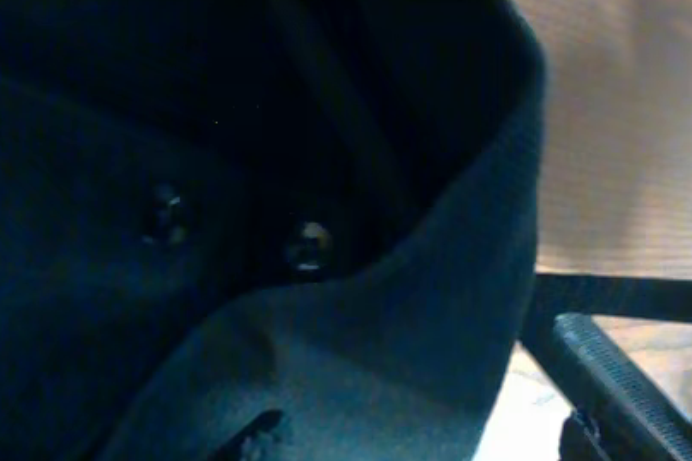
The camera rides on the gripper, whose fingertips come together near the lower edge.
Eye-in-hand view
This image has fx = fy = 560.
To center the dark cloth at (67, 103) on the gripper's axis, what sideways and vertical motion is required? left: 0.077 meters, up: 0.047 meters
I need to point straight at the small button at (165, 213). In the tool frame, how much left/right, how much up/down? left: 0.062 meters, up: 0.020 meters
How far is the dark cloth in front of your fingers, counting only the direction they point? approximately 0.048 meters
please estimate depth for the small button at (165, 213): approximately 0.132 meters
